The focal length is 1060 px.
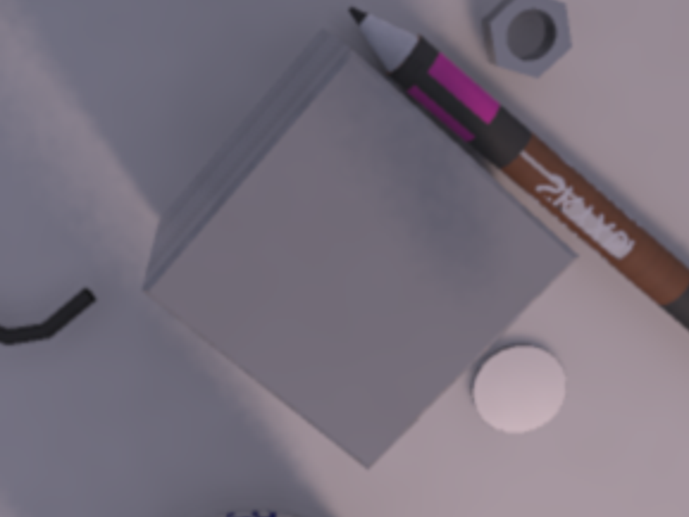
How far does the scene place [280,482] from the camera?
262mm

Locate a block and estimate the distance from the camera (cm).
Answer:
(349, 253), 19.0 cm

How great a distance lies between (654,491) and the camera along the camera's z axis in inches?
10.77

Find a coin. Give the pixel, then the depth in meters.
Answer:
[518,387], 0.259 meters

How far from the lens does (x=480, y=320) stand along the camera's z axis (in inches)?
7.70

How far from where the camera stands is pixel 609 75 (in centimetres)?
24.4

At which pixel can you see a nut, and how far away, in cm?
(549, 44), 23.5 cm

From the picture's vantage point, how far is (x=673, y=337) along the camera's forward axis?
26.3 cm

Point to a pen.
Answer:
[592, 217]

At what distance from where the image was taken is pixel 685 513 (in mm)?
276

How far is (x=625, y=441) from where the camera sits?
0.269 m

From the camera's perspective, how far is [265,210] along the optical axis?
186 mm
